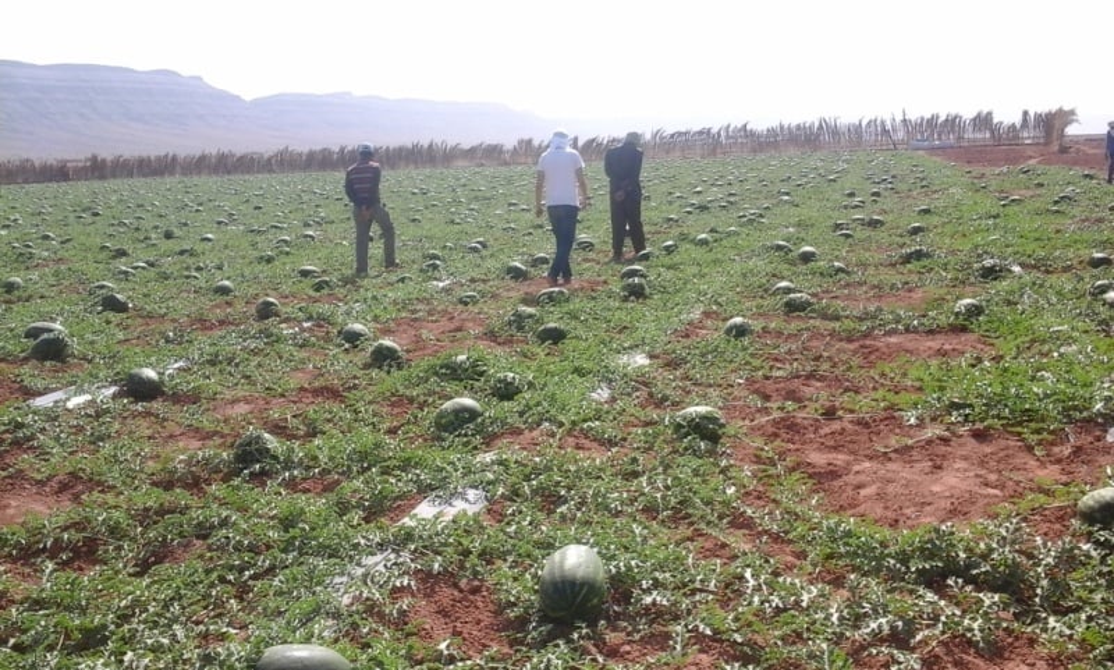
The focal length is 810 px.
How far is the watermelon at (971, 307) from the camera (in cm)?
882.0
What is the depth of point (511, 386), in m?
7.387
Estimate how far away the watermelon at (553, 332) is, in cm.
918.8
